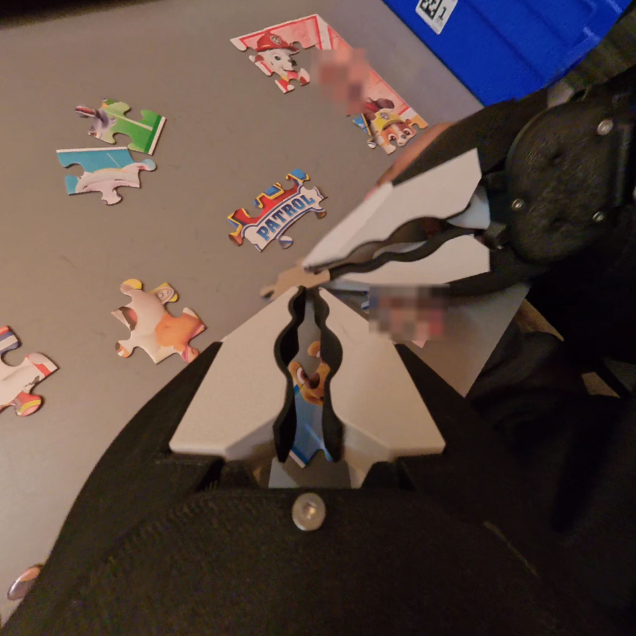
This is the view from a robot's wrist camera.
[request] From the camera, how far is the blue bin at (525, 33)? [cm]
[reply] 28.0 cm
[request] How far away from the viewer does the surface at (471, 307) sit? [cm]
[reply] 23.9 cm
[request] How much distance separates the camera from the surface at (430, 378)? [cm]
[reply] 8.3 cm
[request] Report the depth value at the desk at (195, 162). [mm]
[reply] 200 mm
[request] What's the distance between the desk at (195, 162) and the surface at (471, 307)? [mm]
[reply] 241 mm
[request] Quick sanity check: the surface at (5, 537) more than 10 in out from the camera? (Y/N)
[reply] N
